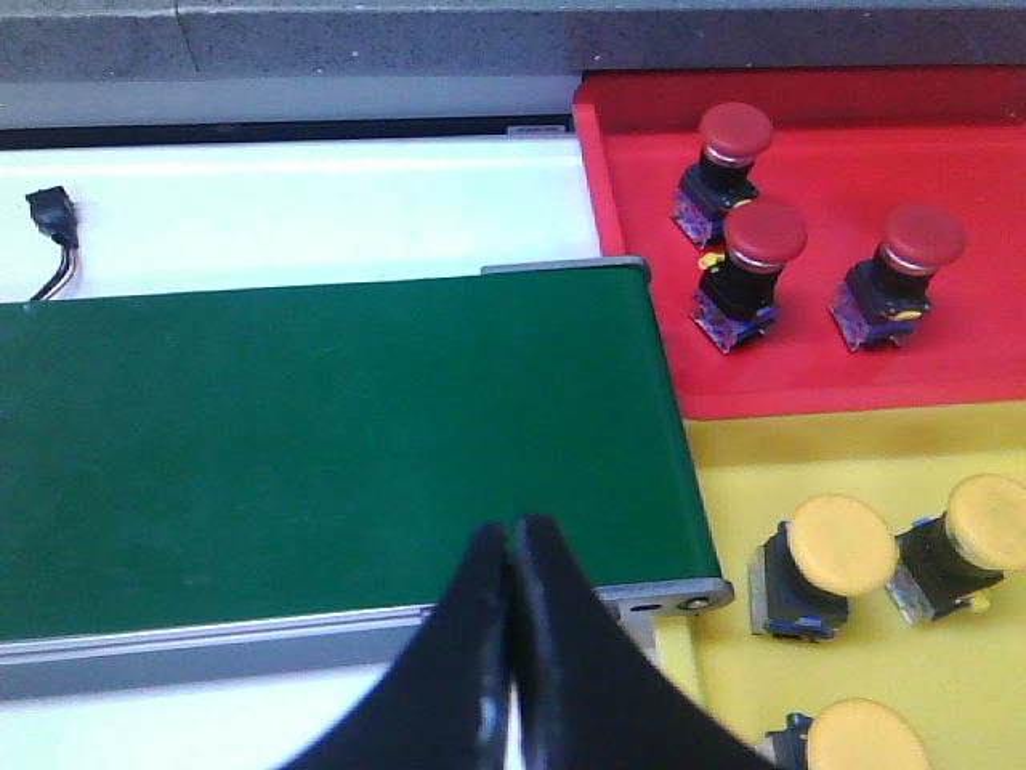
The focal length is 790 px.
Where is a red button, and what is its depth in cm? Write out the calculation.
Location: (735, 129)
Opposite edges: (699, 130), (771, 130)
Span in pixels = 771 − 699 = 72 px
Physical span ≈ 3.6 cm
Distance = focal length × physical span / span in pixels = 790 × 3.6 / 72 = 39.5 cm
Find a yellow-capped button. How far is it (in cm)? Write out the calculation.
Location: (842, 546)
Opposite edges: (799, 566), (885, 522)
Span in pixels = √((885 − 799)² + (566 − 522)²) = 97 px
Physical span ≈ 3.7 cm
Distance = focal length × physical span / span in pixels = 790 × 3.7 / 97 = 30.1 cm
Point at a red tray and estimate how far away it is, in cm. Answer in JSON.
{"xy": [871, 140], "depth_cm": 52.0}
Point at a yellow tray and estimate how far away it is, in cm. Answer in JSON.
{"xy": [953, 674], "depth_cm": 33.1}
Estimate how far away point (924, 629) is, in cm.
34.2
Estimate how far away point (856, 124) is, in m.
0.523
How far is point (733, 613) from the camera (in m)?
0.345
